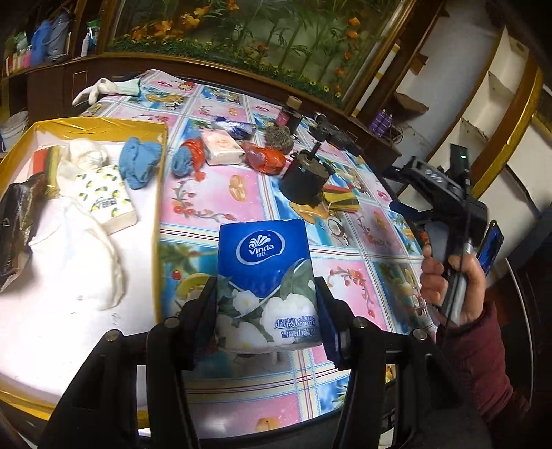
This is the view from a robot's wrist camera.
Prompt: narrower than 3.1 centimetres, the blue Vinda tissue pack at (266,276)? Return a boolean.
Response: False

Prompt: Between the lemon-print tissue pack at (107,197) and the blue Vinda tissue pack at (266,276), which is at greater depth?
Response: The lemon-print tissue pack

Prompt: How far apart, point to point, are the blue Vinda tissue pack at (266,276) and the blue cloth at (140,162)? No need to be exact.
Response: 18 centimetres

